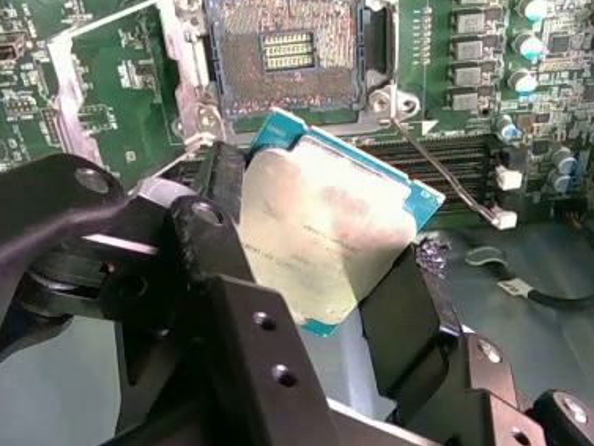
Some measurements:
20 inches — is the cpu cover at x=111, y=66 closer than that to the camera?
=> Yes
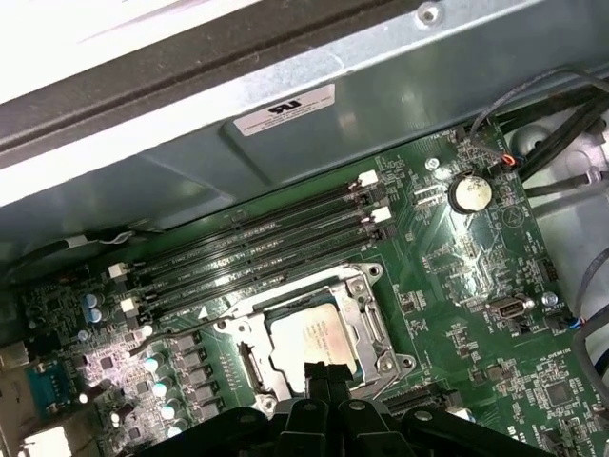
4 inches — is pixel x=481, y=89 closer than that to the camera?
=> No
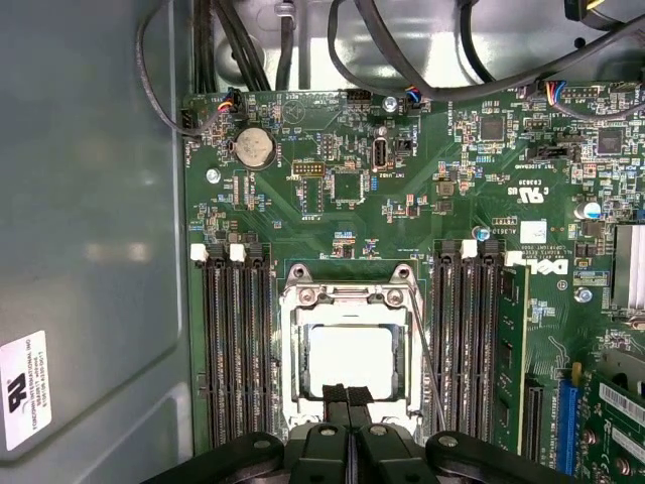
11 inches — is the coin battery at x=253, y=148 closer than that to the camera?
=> Yes
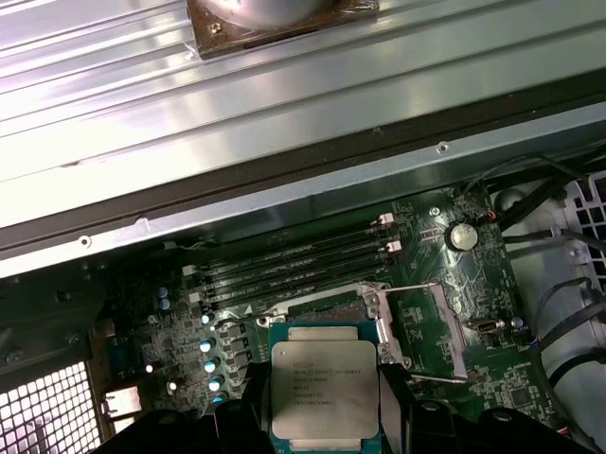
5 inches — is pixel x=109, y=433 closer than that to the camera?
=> No
